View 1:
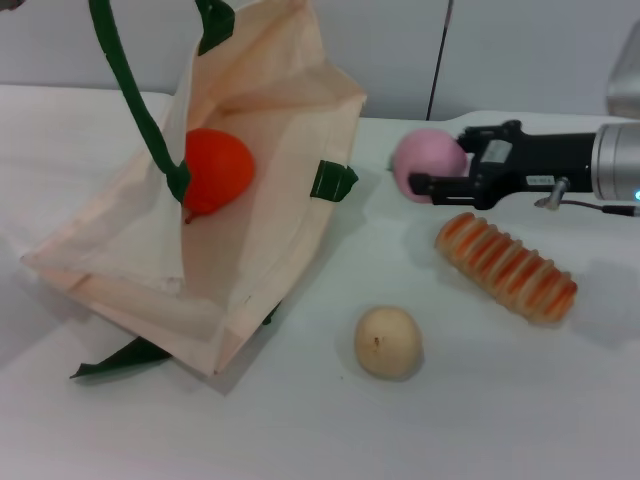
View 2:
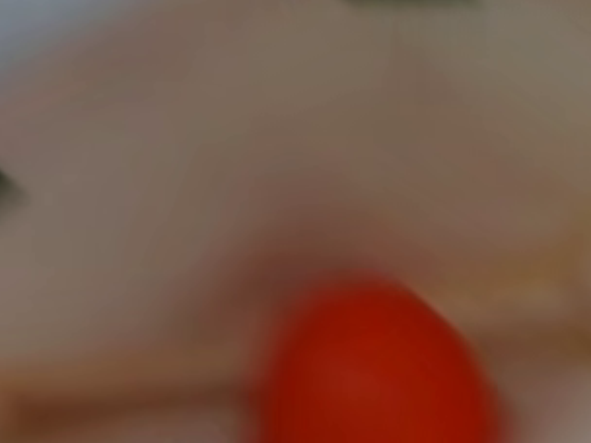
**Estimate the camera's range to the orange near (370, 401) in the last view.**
Approximately 35.5 cm.

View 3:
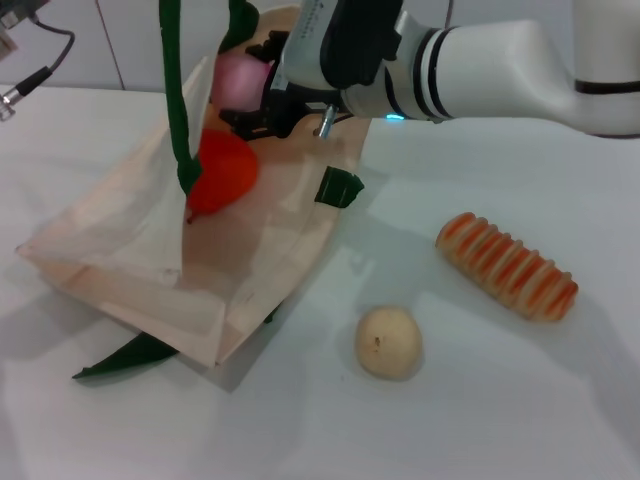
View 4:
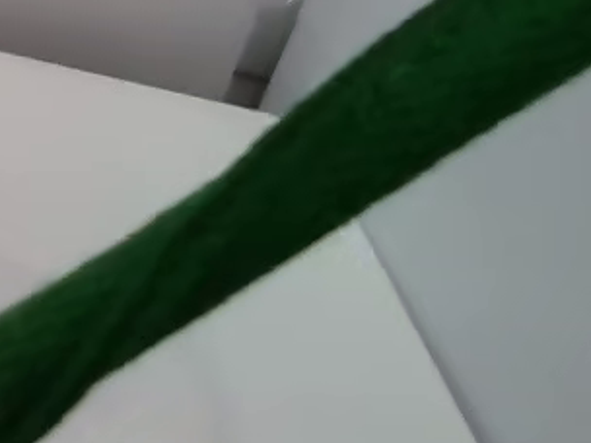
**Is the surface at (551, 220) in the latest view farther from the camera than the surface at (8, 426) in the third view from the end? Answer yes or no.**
Yes.

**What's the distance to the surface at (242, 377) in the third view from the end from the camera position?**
Approximately 42.7 cm.

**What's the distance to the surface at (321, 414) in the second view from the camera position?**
Approximately 35.8 cm.

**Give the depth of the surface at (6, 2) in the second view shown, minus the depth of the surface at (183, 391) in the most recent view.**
37.6 cm.

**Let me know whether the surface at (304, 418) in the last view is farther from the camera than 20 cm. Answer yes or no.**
Yes.

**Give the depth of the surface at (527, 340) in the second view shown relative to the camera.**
Approximately 42.7 cm.

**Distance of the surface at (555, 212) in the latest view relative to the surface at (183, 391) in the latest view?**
Approximately 17.1 cm.

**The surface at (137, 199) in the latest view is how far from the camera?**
Approximately 50.8 cm.

